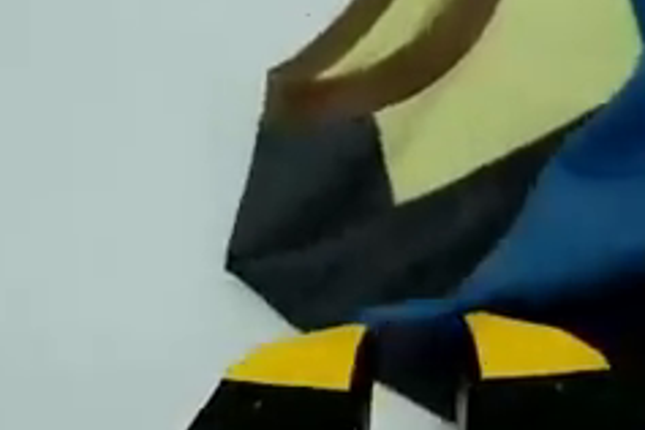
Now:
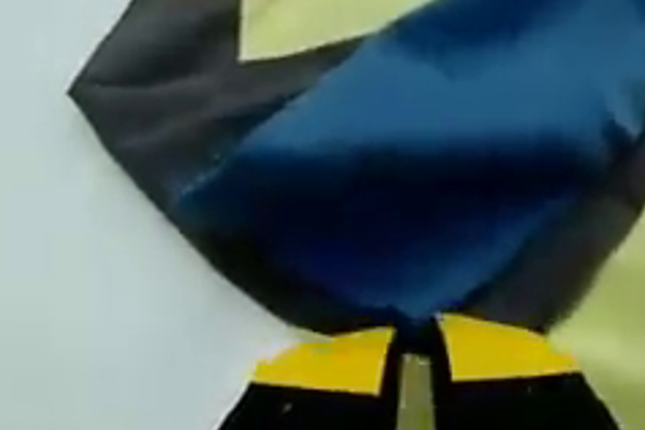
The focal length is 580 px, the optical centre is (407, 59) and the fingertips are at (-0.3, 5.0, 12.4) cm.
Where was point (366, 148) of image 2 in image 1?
[550, 284]
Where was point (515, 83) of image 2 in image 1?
out of view
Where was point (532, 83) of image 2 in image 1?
out of view
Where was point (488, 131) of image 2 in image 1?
out of view
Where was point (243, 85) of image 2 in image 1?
[408, 232]
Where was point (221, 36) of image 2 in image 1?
[369, 178]
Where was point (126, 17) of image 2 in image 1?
[257, 169]
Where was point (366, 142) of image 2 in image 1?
[550, 279]
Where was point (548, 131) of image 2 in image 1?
out of view
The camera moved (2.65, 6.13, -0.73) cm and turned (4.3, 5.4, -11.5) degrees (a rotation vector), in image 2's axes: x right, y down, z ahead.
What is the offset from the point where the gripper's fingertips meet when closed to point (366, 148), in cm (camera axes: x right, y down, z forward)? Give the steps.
In image 1: (550, 284)
Lens distortion: too large to triangulate
Depth by eye ≈ 15.7 cm
Right of the camera = (x - centre x) * depth / focal length = (366 - 407) * 15.7 / 580 = -1.1 cm
Down from the camera = (y - centre y) * depth / focal length = (148 - 59) * 15.7 / 580 = 2.4 cm
From the fingertips = (right, down, depth) - fingertips = (-1.1, 2.4, 15.7) - (-0.3, 5.0, 12.4) = (-0.8, -2.6, 3.3) cm
If I closed now, would that point be between the fingertips? no
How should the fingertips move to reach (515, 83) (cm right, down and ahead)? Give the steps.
In image 1: out of view, so can't triangulate
Depth by eye ≈ 17.8 cm
Right of the camera = (x - centre x) * depth / focal length = (515 - 407) * 17.8 / 580 = 3.3 cm
Down from the camera = (y - centre y) * depth / focal length = (83 - 59) * 17.8 / 580 = 0.7 cm
From the fingertips = (right, down, depth) - fingertips = (3.3, 0.7, 17.8) - (-0.3, 5.0, 12.4) = (3.6, -4.3, 5.4) cm
If I closed now, would that point be between the fingertips? no
